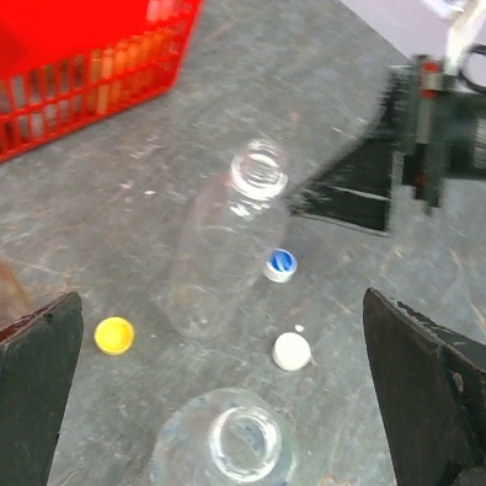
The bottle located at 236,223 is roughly 6 centimeters across.
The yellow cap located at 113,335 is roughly 3 centimeters across.
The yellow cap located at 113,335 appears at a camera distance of 40 centimeters.
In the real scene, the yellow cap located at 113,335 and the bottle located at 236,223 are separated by 17 centimeters, point to point.
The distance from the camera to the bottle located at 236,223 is 30 centimeters.
